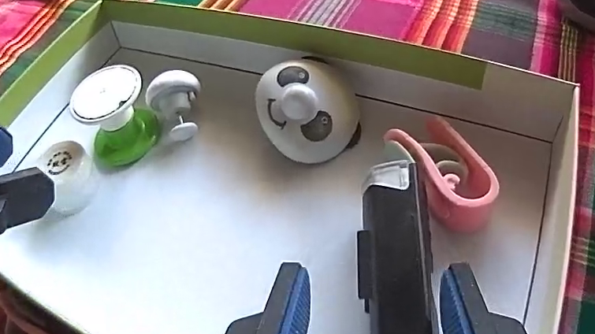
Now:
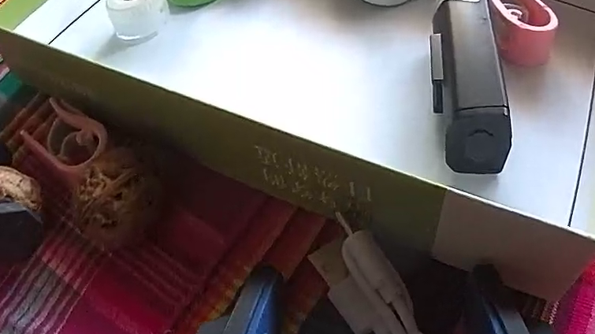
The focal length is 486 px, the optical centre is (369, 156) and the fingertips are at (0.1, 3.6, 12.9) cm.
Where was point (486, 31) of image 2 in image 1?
[415, 233]
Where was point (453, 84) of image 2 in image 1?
[378, 307]
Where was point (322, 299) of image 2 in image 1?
out of view
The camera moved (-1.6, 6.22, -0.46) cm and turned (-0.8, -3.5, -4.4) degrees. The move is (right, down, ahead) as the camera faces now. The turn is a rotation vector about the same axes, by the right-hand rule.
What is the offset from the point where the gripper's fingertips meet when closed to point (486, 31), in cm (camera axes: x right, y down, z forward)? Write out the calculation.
Match in image 1: (415, 233)
Lens distortion: small
With the camera's turn undone = (415, 233) rotated by (0.8, 3.5, 4.4) degrees = (439, 231)
Parallax in y = 231 − 31 = 200 px
Pixels from centre = 231 − 156 = 75 px
Depth = (focal length × move down − pixels from centre × move ahead) ÷ parallax = (486 × 6.22 − 75 × (-0.46)) ÷ 200 = (3022.92 − (-34.5)) ÷ 200 = 3057.42 ÷ 200 = 15.3 cm
Right of the camera ≈ 3.8 cm
Down from the camera ≈ -4.1 cm
From the fingertips = (right, down, depth) − fingertips = (3.8, -4.1, 15.3) − (0.1, 3.6, 12.9) = (3.7, -7.7, 2.4) cm
Between the fingers? no
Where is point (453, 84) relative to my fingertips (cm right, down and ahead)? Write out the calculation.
Match in image 1: (378, 307)
Lens distortion: small
With the camera's turn undone = (378, 307) rotated by (0.8, 3.5, 4.4) degrees = (396, 301)
Parallax in y = 301 − 84 = 217 px
Pixels from centre = 301 − 156 = 145 px
Depth = (focal length × move down − pixels from centre × move ahead) ÷ parallax = (486 × 6.22 − 145 × (-0.46)) ÷ 217 = (3022.92 − (-66.7)) ÷ 217 = 3089.62 ÷ 217 = 14.2 cm
Right of the camera = (x − centre x) × depth ÷ focal length = (453 − 369) × 14.2 ÷ 486 = 2.5 cm
Down from the camera = (y − centre y) × depth ÷ focal length = (84 − 156) × 14.2 ÷ 486 = -2.1 cm
From the fingertips = (right, down, depth) − fingertips = (2.5, -2.1, 14.2) − (0.1, 3.6, 12.9) = (2.4, -5.7, 1.3) cm
Between the fingers? no
